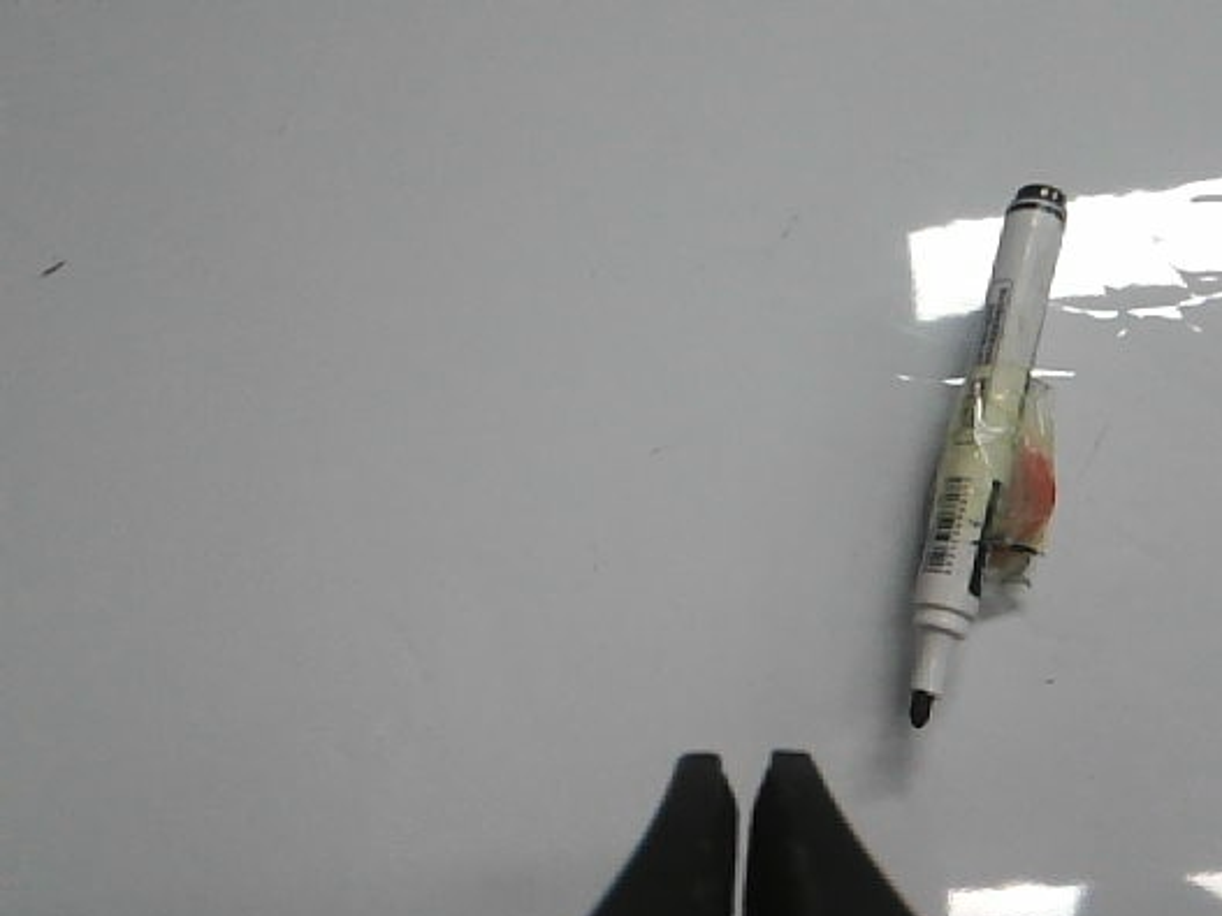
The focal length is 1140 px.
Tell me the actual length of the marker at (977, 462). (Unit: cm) ~13.9 cm
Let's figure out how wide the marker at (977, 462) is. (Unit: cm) ~1.6 cm
